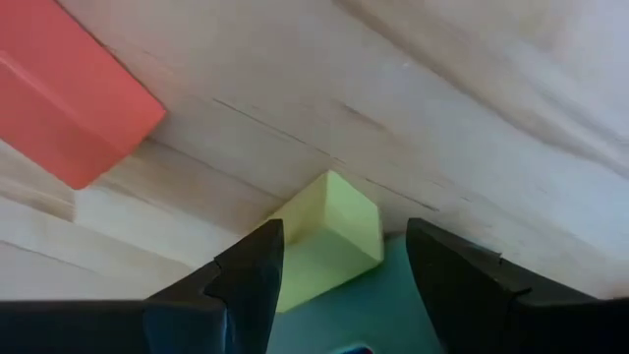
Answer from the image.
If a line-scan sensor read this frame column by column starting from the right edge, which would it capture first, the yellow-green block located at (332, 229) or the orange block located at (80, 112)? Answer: the yellow-green block
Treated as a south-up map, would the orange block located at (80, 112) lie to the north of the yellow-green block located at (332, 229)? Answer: no
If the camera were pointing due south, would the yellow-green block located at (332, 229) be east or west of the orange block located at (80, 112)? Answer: west
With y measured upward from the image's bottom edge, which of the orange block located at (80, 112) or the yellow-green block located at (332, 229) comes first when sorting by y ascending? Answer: the yellow-green block
